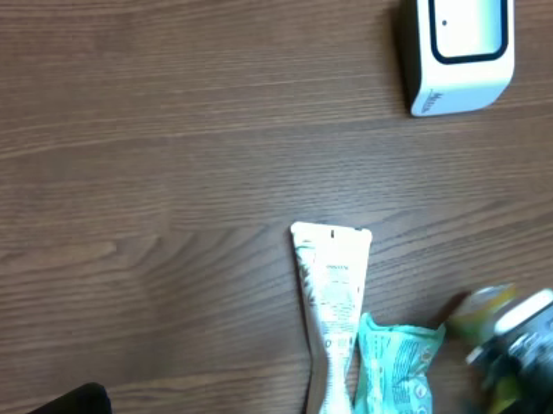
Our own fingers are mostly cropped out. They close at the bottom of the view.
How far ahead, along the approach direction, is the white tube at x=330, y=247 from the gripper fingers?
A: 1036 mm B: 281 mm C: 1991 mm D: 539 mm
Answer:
B: 281 mm
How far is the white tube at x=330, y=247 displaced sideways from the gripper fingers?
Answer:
9 mm to the left
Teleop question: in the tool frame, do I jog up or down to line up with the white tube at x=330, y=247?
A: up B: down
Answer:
B: down
